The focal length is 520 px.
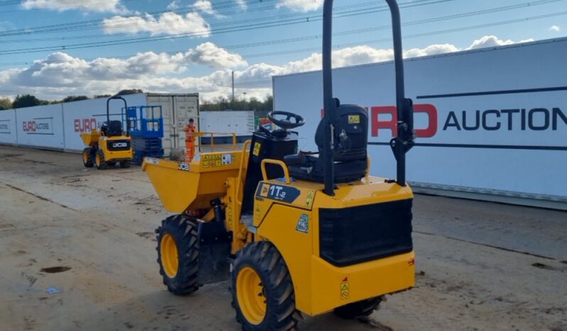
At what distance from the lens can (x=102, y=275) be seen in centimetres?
645

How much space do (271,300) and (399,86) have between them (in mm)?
1997

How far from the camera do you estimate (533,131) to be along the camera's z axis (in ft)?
33.6

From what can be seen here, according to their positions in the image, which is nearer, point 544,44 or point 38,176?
point 544,44

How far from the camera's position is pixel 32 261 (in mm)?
7137

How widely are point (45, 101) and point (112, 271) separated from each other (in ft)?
221

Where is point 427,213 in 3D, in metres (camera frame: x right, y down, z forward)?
(2.79, 0.93, 10.04)

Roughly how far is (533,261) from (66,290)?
19.0ft

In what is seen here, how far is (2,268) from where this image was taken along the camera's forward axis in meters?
6.87

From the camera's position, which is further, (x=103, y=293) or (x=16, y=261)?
(x=16, y=261)

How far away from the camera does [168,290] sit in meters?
5.79

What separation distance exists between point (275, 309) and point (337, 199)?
39.3 inches

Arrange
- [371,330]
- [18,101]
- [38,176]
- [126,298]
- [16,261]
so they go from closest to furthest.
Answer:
[371,330], [126,298], [16,261], [38,176], [18,101]

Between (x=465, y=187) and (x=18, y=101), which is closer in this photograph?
(x=465, y=187)

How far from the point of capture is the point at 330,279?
375 cm

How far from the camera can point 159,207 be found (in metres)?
11.2

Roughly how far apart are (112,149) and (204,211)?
14.9 meters

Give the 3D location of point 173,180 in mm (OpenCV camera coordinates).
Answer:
(-1167, 154, 5461)

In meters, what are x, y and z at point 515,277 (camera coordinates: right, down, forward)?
(2.74, 1.32, 6.11)

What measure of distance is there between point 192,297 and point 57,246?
3467 millimetres

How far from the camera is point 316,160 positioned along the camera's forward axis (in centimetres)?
419

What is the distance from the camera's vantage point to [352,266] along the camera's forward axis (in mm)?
3863

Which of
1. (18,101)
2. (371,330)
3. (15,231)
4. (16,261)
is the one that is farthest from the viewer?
(18,101)
